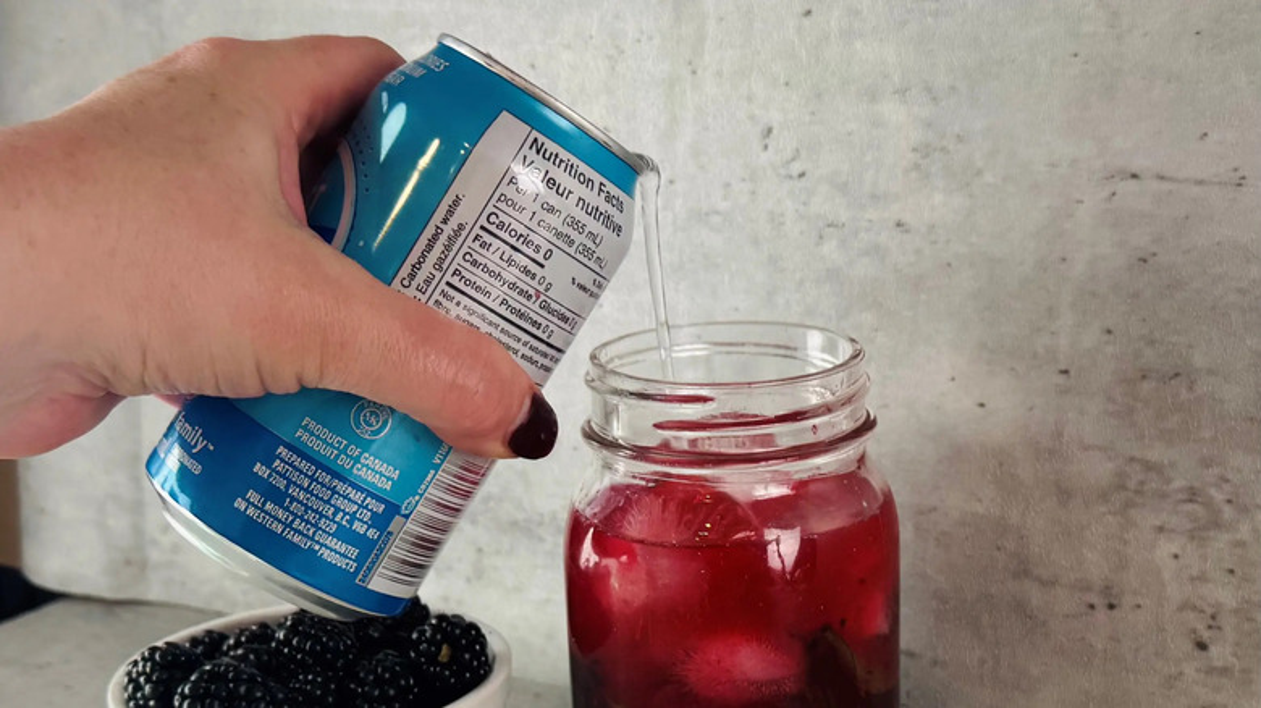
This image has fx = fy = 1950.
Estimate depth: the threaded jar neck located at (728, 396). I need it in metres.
0.443 m

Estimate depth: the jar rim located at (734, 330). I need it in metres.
0.508 m

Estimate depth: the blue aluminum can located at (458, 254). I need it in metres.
0.418 m

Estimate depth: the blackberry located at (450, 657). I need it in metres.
0.485 m

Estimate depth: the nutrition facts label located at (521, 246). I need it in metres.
0.420 m

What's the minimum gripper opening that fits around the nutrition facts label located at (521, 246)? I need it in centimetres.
4.0 cm

